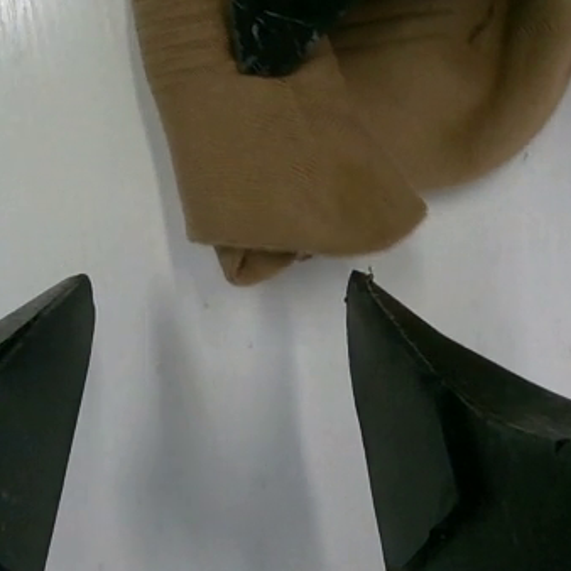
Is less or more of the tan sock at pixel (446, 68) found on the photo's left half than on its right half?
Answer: less
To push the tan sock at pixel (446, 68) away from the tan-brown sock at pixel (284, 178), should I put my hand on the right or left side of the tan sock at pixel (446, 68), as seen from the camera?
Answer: left
